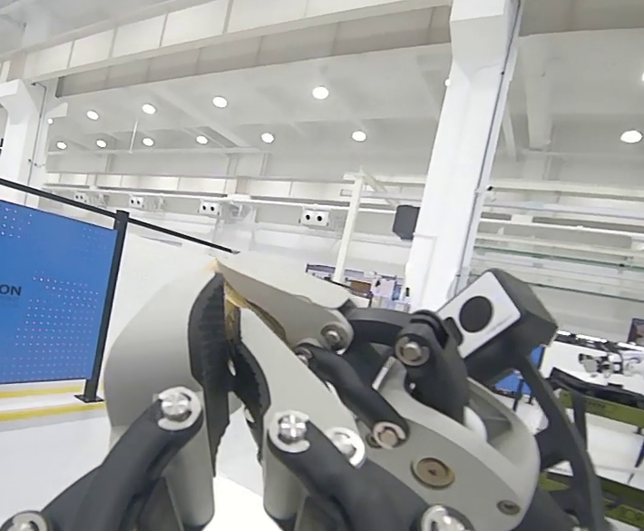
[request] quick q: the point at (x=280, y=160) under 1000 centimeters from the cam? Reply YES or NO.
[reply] YES
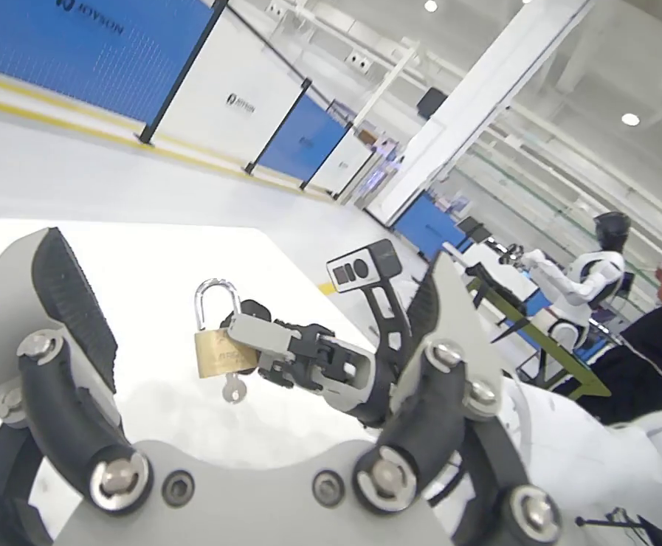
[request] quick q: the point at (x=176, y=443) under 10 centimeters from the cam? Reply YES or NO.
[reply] NO
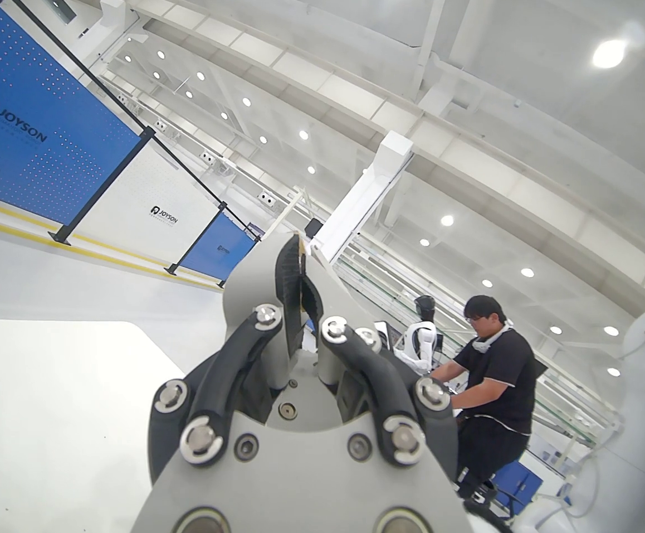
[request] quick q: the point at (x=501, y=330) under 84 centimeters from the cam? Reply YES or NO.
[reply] NO
